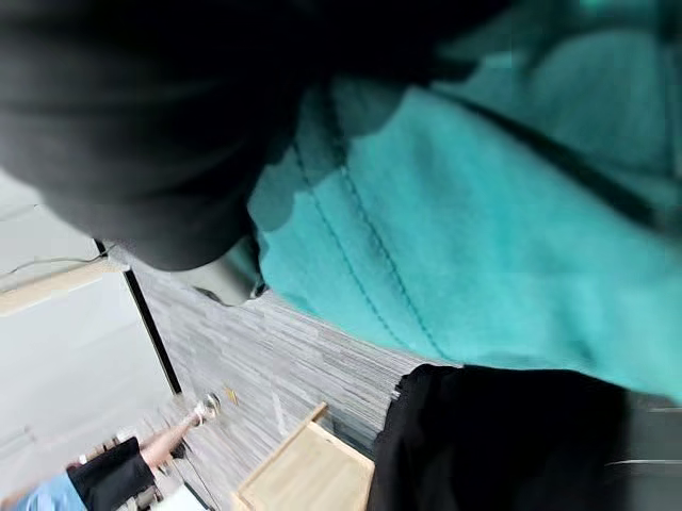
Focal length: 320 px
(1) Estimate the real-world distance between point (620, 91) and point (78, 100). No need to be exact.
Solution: Best guess: 13cm.
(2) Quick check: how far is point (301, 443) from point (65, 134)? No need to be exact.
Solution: Around 124cm, point to point.
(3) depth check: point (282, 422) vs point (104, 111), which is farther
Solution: That's point (282, 422).
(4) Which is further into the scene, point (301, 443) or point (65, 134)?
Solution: Point (301, 443) is farther.
